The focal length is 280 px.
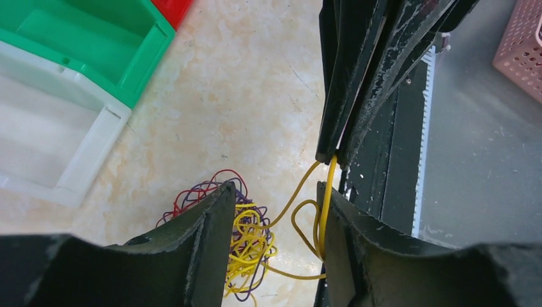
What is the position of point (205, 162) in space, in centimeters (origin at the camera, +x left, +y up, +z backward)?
(9.0, -1.1, -35.4)

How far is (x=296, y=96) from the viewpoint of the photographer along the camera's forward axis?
0.415 m

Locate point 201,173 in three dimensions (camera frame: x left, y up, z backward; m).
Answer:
(0.094, -0.024, -0.349)

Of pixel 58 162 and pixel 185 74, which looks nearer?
pixel 58 162

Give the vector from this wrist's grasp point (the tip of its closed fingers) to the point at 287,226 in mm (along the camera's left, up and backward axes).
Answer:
(-15, -76, -211)

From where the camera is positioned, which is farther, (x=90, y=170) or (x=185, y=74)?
(x=185, y=74)

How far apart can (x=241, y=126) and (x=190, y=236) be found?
30.9 centimetres

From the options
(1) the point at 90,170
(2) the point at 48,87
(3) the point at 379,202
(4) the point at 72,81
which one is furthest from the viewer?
(3) the point at 379,202

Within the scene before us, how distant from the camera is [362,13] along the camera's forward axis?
0.079 m

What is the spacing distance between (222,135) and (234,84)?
0.080m

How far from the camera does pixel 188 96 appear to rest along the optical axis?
371 mm

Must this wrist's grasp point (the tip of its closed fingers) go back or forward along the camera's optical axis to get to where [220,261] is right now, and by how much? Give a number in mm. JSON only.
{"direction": "back", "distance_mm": 43}

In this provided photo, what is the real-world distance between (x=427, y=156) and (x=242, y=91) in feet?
1.019

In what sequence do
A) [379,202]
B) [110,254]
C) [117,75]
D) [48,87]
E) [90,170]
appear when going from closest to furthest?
[110,254]
[90,170]
[48,87]
[117,75]
[379,202]

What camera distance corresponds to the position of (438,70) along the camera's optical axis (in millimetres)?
503

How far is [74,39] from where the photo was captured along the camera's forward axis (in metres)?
0.348

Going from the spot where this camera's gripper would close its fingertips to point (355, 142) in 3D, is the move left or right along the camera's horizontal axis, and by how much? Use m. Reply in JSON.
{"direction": "right", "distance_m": 0.027}

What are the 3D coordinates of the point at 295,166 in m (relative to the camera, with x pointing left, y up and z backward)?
(-0.028, -0.018, -0.385)

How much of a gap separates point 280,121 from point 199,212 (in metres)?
0.306

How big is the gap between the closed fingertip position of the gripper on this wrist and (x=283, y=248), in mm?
227

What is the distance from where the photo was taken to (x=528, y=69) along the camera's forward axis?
50.9 centimetres

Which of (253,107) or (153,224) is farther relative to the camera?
(253,107)

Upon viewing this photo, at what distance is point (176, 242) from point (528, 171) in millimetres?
643

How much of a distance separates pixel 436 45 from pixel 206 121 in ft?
1.496

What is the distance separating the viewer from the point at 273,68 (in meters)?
0.417

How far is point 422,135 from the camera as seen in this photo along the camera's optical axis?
452 millimetres

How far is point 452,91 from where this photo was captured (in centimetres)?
49.8
